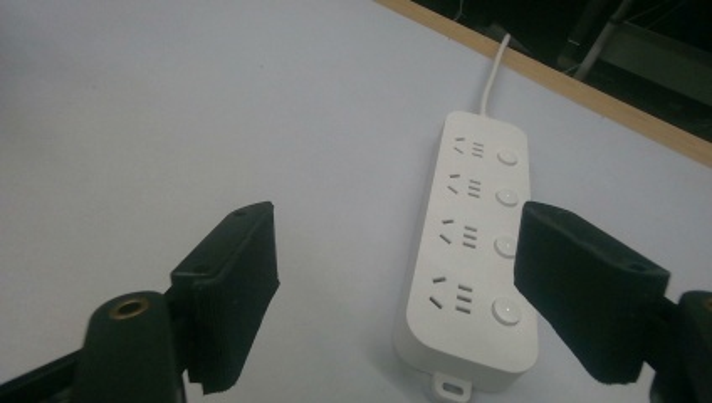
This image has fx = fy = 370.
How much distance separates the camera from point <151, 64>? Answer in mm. Around 342 mm.
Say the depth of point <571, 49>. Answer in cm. It's about 164.0 cm away.
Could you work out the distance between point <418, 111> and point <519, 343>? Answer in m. Looks like 0.231 m.
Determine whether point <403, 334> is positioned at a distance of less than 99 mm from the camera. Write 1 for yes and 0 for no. 0
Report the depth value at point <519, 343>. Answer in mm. That's 176 mm.
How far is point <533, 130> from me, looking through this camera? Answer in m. It's about 0.348 m away.
